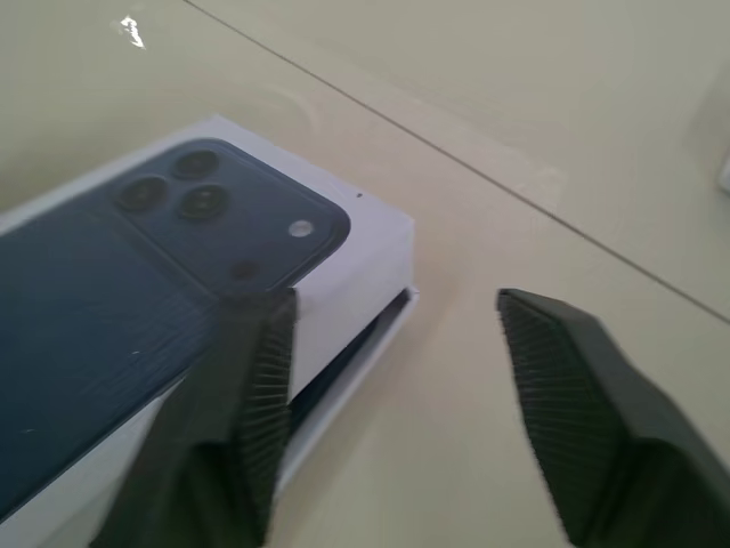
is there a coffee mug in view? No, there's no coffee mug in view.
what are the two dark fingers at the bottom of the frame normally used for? They're gripper fingers, used for grasping and holding objects.
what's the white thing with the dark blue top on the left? It's a phone box with a picture of the back of a phone on its lid.
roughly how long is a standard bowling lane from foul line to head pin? It's 60 feet, or about 18.3 metres.
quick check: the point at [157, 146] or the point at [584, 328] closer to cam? The point at [584, 328].
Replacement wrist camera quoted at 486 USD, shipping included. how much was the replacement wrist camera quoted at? It was quoted at 486 USD.
